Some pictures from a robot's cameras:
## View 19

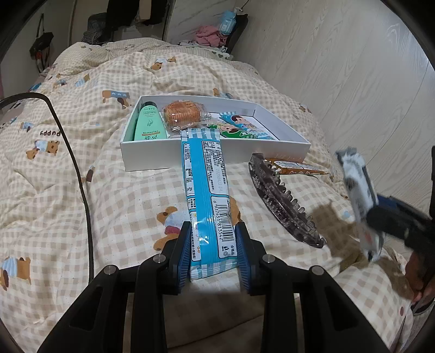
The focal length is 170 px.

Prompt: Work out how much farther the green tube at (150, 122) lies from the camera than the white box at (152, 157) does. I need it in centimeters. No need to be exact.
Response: 6 cm

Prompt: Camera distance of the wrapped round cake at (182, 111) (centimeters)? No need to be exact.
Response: 23 cm

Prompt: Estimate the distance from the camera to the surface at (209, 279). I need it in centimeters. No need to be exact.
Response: 10 cm

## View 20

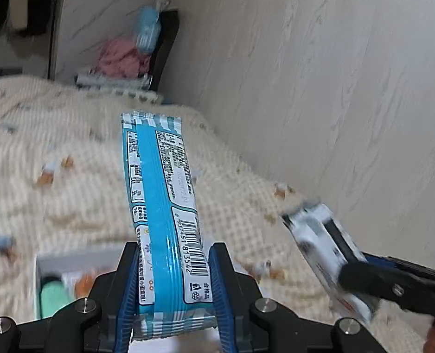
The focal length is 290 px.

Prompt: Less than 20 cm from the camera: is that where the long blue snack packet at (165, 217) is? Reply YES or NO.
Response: YES

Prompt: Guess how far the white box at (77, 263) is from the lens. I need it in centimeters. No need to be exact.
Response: 34 cm

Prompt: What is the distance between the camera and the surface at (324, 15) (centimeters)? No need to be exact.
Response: 72 cm

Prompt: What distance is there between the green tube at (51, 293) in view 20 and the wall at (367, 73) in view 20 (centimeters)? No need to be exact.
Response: 80 cm

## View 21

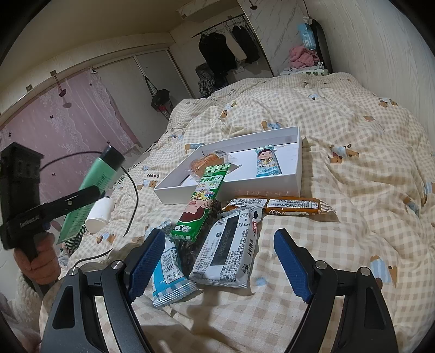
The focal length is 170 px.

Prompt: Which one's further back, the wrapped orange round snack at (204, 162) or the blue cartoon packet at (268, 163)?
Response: The wrapped orange round snack

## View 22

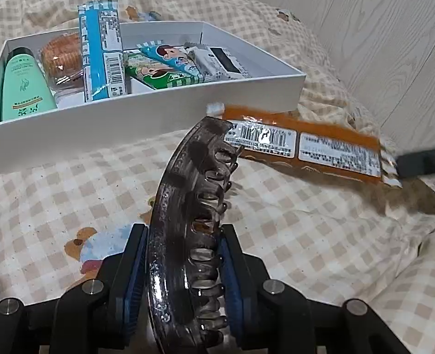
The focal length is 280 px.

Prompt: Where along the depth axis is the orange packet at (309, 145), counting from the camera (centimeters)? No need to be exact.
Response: 17 cm

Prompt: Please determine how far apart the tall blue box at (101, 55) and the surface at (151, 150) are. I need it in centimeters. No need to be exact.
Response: 11 cm

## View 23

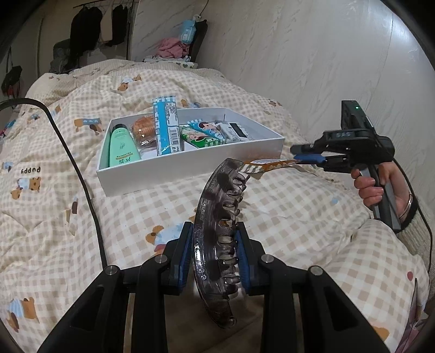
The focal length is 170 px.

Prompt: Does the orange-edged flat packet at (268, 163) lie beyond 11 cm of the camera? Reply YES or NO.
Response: YES

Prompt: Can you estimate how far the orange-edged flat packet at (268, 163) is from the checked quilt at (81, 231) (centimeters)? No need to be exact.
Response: 25 cm

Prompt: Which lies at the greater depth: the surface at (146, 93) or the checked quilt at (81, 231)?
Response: The surface at (146, 93)

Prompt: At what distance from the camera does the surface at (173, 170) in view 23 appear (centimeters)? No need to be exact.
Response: 18 cm

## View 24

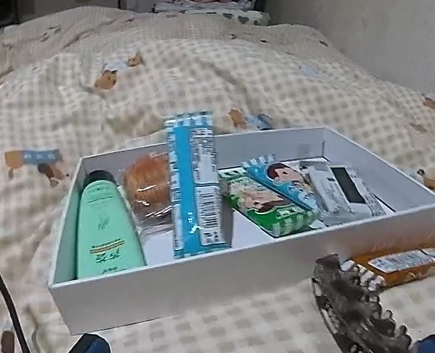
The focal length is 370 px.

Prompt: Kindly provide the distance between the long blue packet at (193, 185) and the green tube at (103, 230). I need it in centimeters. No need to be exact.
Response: 7 cm

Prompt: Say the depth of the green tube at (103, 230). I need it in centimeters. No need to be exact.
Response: 26 cm

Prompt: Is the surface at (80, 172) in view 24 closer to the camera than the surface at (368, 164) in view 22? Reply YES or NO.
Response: NO

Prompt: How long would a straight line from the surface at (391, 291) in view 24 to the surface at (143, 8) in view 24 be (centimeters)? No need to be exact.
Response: 213 cm

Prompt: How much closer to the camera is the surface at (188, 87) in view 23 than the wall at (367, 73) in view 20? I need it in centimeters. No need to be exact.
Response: 26 cm

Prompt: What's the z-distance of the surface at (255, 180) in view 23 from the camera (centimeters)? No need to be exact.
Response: 19 cm

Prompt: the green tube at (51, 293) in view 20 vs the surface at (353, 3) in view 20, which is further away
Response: The surface at (353, 3) in view 20

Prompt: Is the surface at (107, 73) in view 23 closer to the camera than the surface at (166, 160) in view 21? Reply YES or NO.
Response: NO

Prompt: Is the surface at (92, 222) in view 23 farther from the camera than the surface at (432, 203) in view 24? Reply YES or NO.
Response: NO

